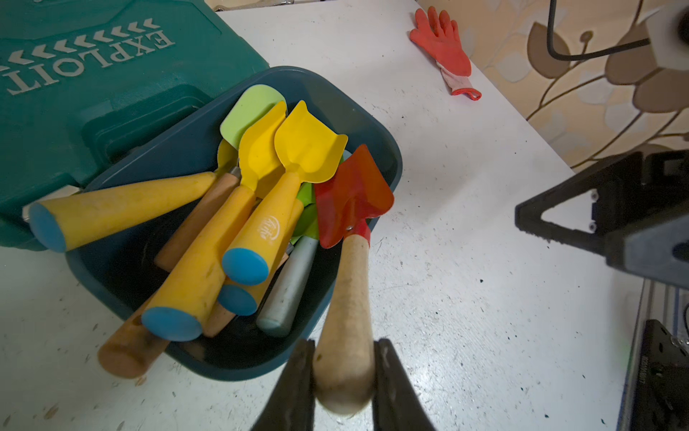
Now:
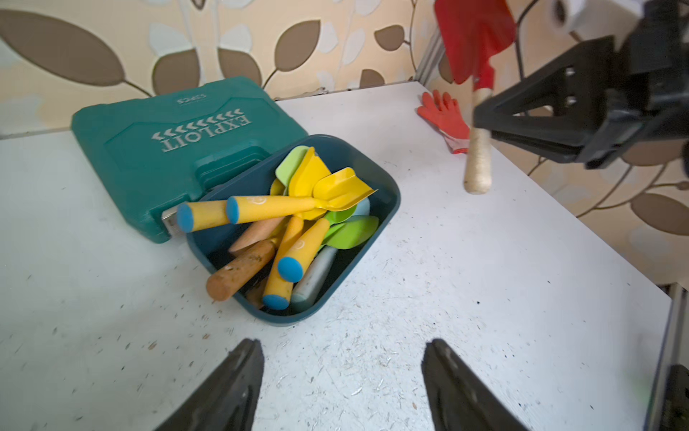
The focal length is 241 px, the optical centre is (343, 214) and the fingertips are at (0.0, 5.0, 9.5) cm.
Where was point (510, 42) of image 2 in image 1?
out of view
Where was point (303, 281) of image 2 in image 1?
[273, 298]
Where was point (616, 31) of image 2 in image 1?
out of view
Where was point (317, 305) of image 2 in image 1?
[294, 334]
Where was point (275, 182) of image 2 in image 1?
[223, 144]
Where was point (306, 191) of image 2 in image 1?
[269, 155]
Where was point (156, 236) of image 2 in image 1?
[26, 243]
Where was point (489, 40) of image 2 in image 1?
out of view
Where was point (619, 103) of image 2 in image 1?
out of view
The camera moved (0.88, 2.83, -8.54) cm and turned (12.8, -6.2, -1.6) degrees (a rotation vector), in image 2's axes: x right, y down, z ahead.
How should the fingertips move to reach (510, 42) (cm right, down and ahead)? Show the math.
Match in image 1: out of view, so can't triangulate
Estimated depth: about 20.6 cm
Right of the camera: about 14.3 cm
Down from the camera: about -13.9 cm
Offset = (right, down, depth) - fingertips = (14.3, -13.9, 20.6) - (0.0, 5.0, 9.5) = (14.3, -18.9, 11.1) cm
Between the fingers? no
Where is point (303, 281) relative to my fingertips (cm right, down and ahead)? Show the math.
Match in image 1: (273, 298)
Lens distortion: small
With the camera's turn undone = (273, 298) rotated by (-12.8, 6.2, 1.6) degrees = (291, 359)
Parallax in y = 359 - 281 = 78 px
Pixels from centre = 359 - 214 = 145 px
Depth = (focal length * move down - pixels from centre * move ahead) / parallax = (241 * 2.83 - 145 * (-8.54)) / 78 = (682.03 - (-1238.3)) / 78 = 1920.33 / 78 = 24.6 cm
Right of the camera: about -4.2 cm
Down from the camera: about 6.4 cm
Offset = (right, down, depth) - fingertips = (-4.2, 6.4, 24.6) - (0.0, 5.0, 9.5) = (-4.2, 1.4, 15.1) cm
Between the fingers? no
